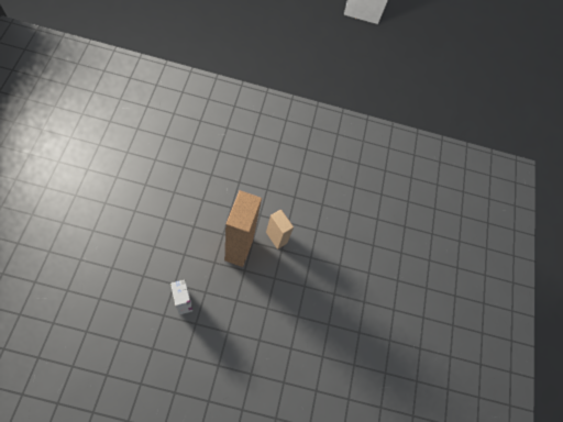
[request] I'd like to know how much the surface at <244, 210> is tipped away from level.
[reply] Approx. 0°
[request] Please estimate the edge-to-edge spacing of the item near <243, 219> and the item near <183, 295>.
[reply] Approx. 3.0 inches
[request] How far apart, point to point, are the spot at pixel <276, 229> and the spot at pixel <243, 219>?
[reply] Approx. 4.9 inches
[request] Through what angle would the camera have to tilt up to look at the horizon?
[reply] Approx. 66°
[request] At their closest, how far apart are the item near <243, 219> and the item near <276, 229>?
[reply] Approx. 1.0 inches
